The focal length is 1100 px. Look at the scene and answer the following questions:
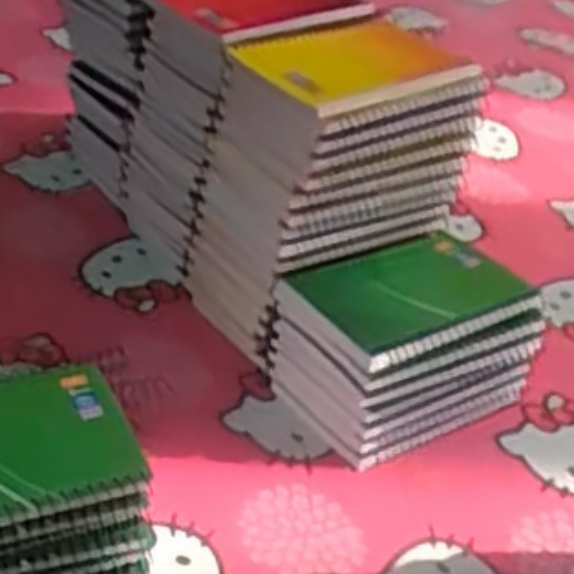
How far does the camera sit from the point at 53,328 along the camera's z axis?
0.673 m

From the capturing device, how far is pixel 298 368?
25.12 inches

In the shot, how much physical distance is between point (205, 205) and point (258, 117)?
0.096 m

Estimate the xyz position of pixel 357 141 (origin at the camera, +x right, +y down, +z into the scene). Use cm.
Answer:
(3.8, -8.0, 61.3)

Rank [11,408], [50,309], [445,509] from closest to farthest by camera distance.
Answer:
[11,408], [445,509], [50,309]

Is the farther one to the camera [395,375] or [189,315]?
[189,315]

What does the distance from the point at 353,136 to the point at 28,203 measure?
29.8cm

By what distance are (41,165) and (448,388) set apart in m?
0.388

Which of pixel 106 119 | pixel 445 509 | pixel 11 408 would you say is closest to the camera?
pixel 11 408

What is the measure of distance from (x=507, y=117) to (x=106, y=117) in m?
0.426

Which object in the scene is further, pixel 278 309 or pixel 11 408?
pixel 278 309

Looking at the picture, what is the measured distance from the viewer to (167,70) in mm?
714

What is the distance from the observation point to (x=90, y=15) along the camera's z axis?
2.508ft

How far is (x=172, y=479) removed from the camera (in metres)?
0.581

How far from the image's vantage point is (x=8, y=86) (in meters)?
0.952

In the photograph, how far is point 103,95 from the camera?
2.577 feet

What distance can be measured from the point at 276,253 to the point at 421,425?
12.8cm

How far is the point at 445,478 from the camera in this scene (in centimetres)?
61.3

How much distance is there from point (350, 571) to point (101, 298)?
0.260 metres

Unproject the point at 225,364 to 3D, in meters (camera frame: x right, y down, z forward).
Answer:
(-0.038, 0.048, 0.674)

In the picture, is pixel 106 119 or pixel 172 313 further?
pixel 106 119

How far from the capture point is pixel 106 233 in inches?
30.75

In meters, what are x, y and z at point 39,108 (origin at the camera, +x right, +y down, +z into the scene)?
(-0.213, -0.153, 0.936)
